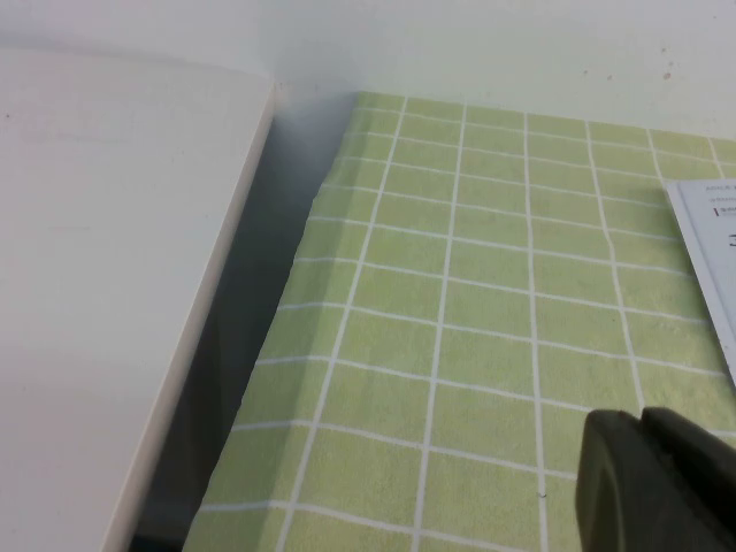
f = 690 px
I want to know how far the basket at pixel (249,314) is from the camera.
not found
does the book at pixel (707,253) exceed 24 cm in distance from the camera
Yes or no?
yes
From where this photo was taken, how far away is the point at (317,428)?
28.0 cm
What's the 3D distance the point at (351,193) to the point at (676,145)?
26.9 cm
